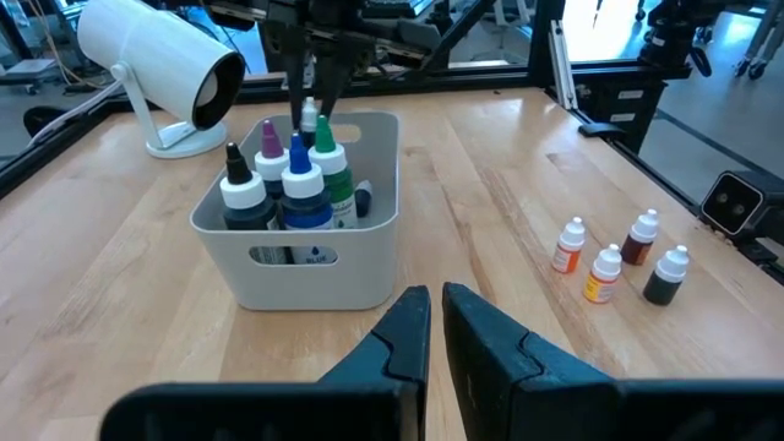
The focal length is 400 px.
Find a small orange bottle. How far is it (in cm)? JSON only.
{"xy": [572, 237], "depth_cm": 31.6}
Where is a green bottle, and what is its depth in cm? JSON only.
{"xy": [327, 153], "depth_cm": 29.8}
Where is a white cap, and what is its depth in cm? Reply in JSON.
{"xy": [674, 262], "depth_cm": 27.8}
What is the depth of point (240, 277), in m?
0.278
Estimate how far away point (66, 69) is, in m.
3.437
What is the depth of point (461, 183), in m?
0.455
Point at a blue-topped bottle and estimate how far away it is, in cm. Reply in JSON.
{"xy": [306, 203], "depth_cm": 27.5}
